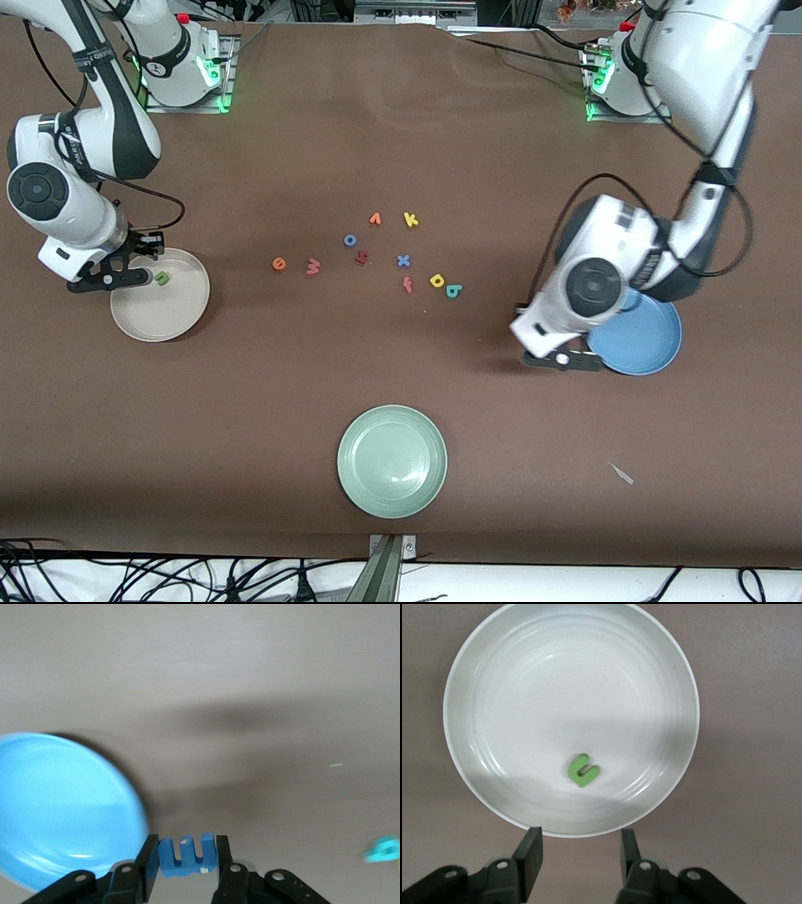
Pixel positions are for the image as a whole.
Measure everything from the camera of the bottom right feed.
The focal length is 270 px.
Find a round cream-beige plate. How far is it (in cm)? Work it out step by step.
Location: (516, 661)
Opposite edges: (442, 712), (699, 712)
Apparent size = 699 - 442 = 257 px
Actual size ≈ 19.5 cm
Distance = focal length × actual size / apparent size = 270 × 19.5 / 257 = 20.5 cm
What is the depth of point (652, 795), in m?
0.241
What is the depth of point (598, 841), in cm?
27.2
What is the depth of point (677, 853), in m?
0.286
